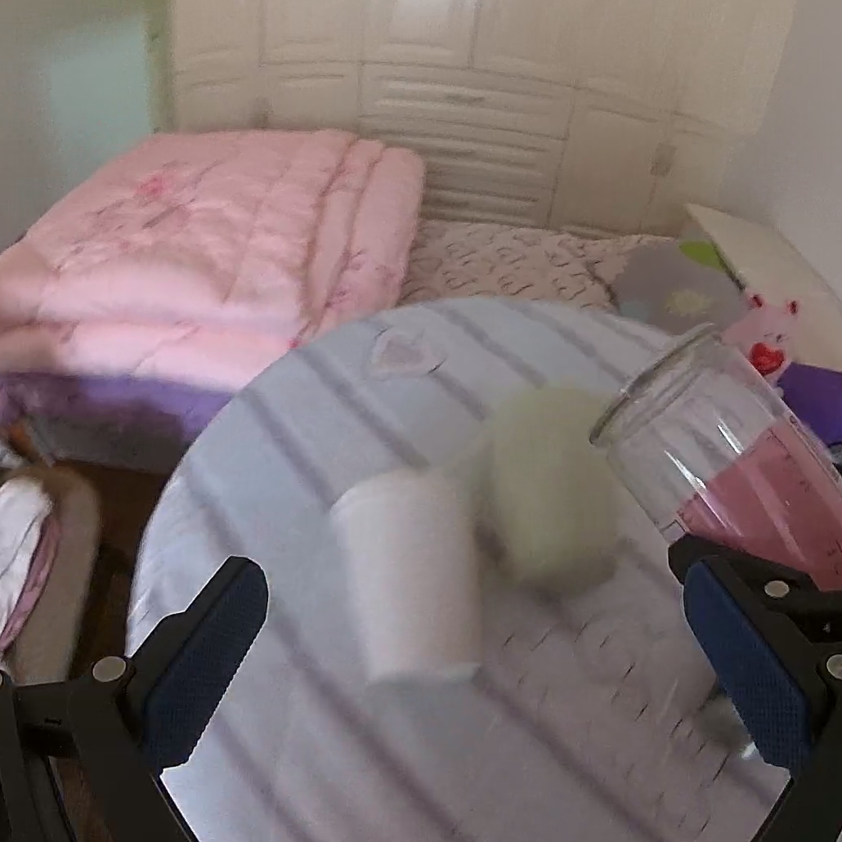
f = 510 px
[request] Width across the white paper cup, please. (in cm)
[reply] 6.6 centimetres.
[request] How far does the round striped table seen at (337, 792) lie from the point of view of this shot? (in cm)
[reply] 18.3 centimetres.
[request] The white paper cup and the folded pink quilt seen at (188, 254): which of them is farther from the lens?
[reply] The folded pink quilt.
